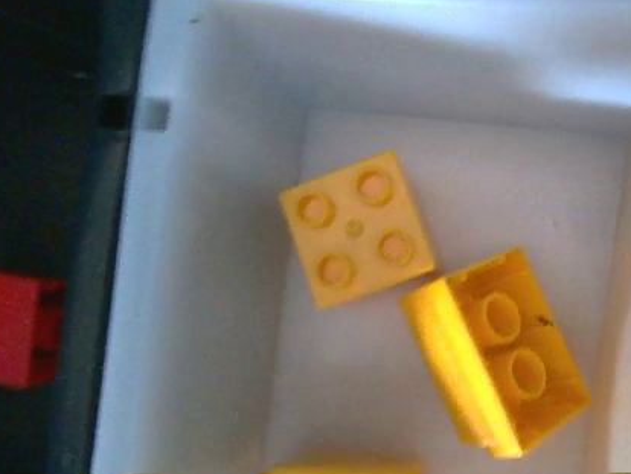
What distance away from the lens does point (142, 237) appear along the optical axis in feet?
0.404

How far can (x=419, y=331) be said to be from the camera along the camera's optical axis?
152 millimetres

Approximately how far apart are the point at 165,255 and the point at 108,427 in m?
0.036

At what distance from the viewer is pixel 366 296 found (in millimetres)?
185

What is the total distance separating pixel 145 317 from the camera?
0.122m

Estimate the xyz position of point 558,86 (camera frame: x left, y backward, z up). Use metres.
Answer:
(-0.057, -0.137, 0.035)

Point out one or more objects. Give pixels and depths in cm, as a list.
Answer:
- tilted brick (499, 351): 15.3 cm
- square four-stud brick (355, 227): 14.8 cm
- white bin (174, 217): 12.3 cm

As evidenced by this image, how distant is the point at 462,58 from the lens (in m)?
0.132

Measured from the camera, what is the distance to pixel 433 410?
0.177 metres

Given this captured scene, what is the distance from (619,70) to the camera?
123 millimetres

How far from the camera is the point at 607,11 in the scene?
4.06 inches

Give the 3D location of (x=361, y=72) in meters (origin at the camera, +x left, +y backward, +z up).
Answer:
(-0.012, -0.150, 0.040)

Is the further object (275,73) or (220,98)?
(275,73)

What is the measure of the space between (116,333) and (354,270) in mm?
56

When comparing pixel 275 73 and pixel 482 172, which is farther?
pixel 482 172

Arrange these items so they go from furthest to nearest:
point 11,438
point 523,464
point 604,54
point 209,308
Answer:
1. point 11,438
2. point 523,464
3. point 209,308
4. point 604,54

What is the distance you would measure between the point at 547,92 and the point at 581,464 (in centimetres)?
10.6

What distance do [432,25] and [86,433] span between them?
10.8 cm
